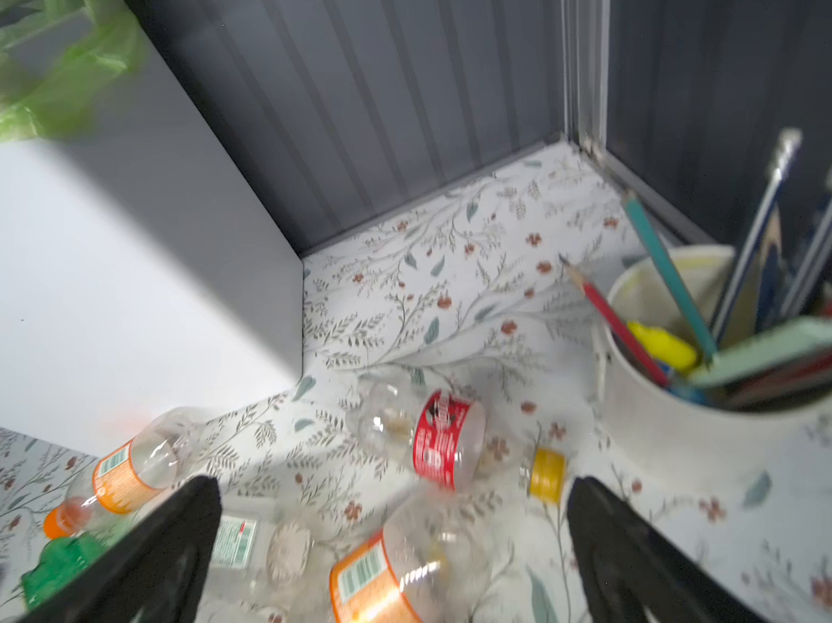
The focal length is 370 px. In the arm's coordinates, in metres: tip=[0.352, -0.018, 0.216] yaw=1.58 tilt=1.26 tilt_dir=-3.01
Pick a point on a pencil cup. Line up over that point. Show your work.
Pencil cup: pixel (696, 432)
Spot straight below the gripper: (505, 597)
Error right in the picture ≈ 0.110 m
Error up in the picture ≈ 0.043 m
Picture right, in the arm's axes = (cos(yaw), sin(yaw)) = (cos(1.58), sin(1.58)) = (-0.009, 1.000)
Picture up, in the arm's axes = (-sin(yaw), cos(yaw)) = (-1.000, -0.009)
Move = error right × picture right + error up × picture up = 0.110 × (-0.009, 1.000) + 0.043 × (-1.000, -0.009) = (-0.044, 0.110) m
New position = tip + move = (0.352, -0.018) + (-0.044, 0.110) = (0.308, 0.092) m
Length of the move = √((-0.044)² + 0.110²) = 0.118 m
Lined up already (within 0.02 m)? 0.118 ≥ 0.02, so no
